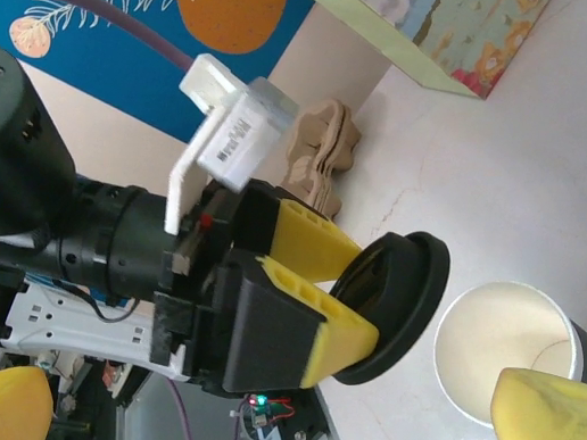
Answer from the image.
Roughly how far is the lid at <405, 300> from point <514, 301> in the actual scene? Answer in cm. Reply in plain English.
Estimated: 14.4 cm.
From the camera's point of view, is the open cup at <503, 350> or the lid at <405, 300> farther away? Reply in plain English.
That's the open cup.
Would you say point <196, 251> sits under 48 cm away from the camera?
yes
Which of the two, point <583, 48> or point <50, 188>, is further from the camera? Reply in plain English.
Farther: point <583, 48>
Compute the norm of the vector from the open cup at <503, 350> to point <362, 209>. Answer in cm. Reply in plain English.
Around 29.1 cm, point to point.
camera to point <236, 23> distance pls
Answer in cm. Reply in plain English.
About 62.6 cm from the camera.
What's nearer the camera in this picture, point <362, 209> or point <480, 215>? Reply in plain English.
The nearer one is point <480, 215>.
